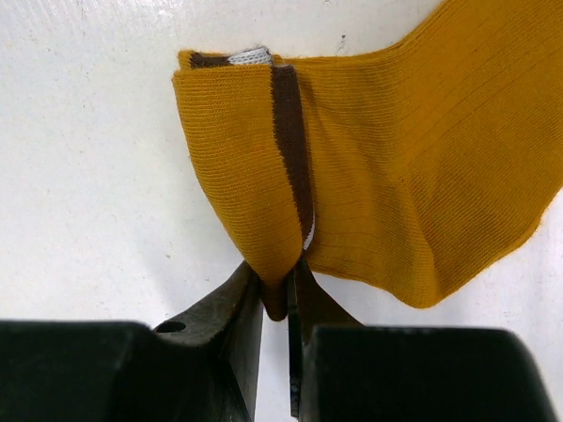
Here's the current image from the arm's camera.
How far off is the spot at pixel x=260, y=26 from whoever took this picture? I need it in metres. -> 0.115 metres.
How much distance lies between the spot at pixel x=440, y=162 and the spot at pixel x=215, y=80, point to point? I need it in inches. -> 3.1 inches.
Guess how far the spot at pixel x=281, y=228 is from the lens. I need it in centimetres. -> 11.7 centimetres.
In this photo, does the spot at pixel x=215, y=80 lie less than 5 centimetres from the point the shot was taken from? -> No.
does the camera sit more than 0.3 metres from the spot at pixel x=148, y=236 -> No.
